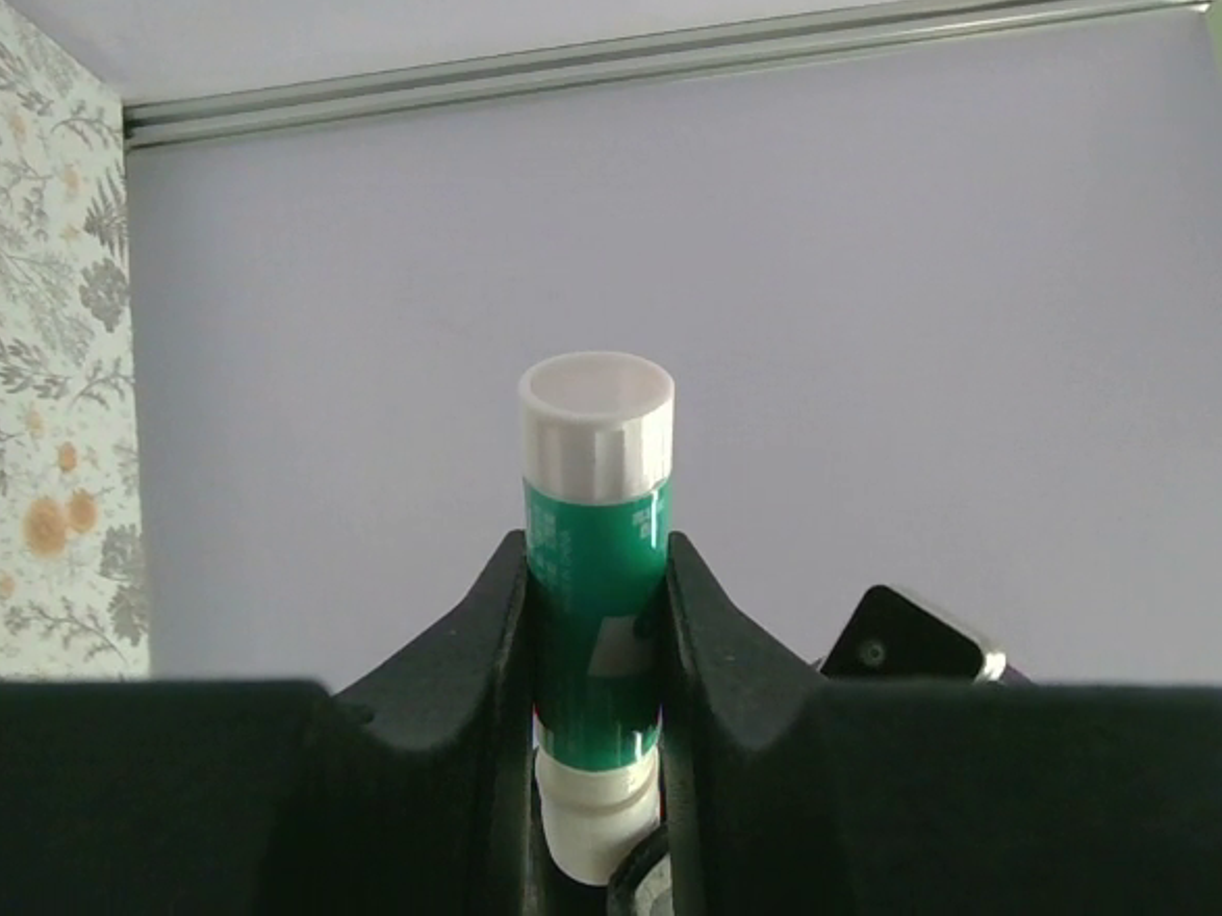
<question>In the real world, how wide is the small round white cap at <598, 396>? Report lengths in mm. Format: JSON</question>
<answer>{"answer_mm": 18}</answer>
<question>So how far away from us is the small round white cap at <598, 396> in this picture? Report lengths in mm. Format: JSON</question>
<answer>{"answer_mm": 111}</answer>
